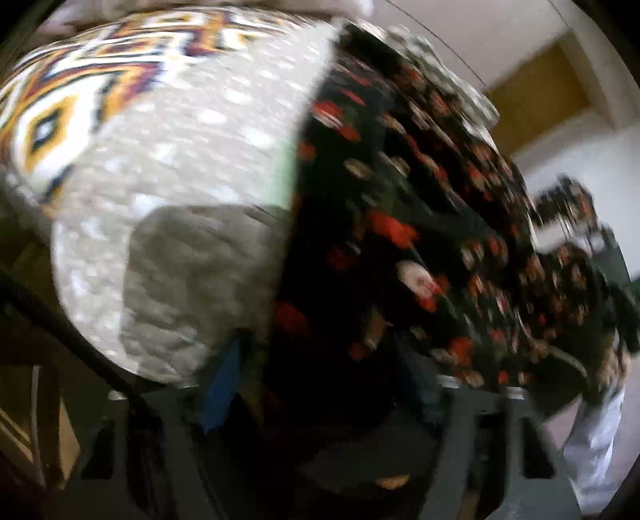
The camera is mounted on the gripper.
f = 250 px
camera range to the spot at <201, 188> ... 90 millimetres.
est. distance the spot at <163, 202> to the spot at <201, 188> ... 17 millimetres.
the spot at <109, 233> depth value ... 69 millimetres.
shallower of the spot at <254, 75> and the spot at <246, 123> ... The spot at <246, 123>.
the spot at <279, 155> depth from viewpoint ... 113 millimetres.
